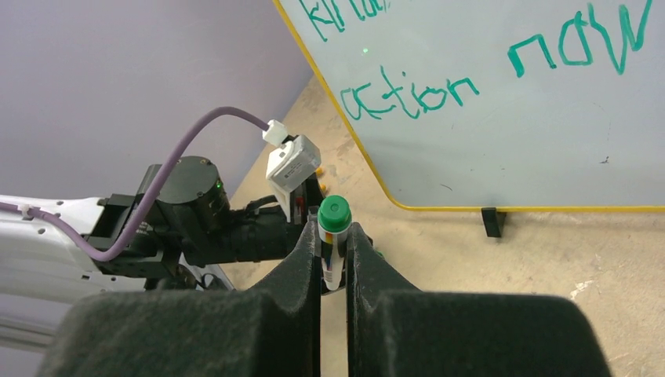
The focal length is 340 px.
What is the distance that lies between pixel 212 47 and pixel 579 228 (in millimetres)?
710

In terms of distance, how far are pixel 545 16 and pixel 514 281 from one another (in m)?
0.213

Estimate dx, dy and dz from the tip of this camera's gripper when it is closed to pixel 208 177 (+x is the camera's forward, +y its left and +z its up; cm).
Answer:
(14.4, 11.0, 3.9)

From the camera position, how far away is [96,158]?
63.9 cm

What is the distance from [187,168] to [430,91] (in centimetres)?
21.7

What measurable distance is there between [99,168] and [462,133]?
0.666 m

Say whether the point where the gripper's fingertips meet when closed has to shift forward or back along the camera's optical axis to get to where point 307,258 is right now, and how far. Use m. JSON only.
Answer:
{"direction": "back", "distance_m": 0.042}

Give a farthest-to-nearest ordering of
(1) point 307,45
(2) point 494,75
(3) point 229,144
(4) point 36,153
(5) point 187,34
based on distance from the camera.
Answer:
(3) point 229,144
(5) point 187,34
(4) point 36,153
(1) point 307,45
(2) point 494,75

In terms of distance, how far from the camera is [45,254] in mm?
332

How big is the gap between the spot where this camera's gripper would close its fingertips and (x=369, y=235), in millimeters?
300

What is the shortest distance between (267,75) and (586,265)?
70.7 centimetres

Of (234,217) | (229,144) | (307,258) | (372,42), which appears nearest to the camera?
(307,258)

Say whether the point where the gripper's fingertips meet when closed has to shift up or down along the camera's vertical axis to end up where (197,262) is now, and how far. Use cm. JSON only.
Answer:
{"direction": "down", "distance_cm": 4.4}

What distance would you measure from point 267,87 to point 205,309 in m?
0.811

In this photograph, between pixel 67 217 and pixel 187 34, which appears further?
pixel 187 34

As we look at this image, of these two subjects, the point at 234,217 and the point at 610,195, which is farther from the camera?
the point at 234,217

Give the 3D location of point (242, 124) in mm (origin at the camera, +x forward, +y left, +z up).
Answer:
(775, 219, 156)

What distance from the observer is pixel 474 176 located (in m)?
0.314

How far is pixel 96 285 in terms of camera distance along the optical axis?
416 millimetres

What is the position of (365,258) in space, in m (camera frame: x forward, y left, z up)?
(0.107, -0.008, -0.020)

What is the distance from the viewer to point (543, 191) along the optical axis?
0.284 metres

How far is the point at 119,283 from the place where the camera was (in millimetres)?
428

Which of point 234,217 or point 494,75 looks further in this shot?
point 234,217

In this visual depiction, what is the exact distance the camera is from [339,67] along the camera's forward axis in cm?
31.2

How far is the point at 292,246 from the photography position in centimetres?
33.4

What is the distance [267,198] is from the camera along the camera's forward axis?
1.130 feet

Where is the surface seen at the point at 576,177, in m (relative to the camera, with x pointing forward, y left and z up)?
(0.259, -0.183, 0.012)
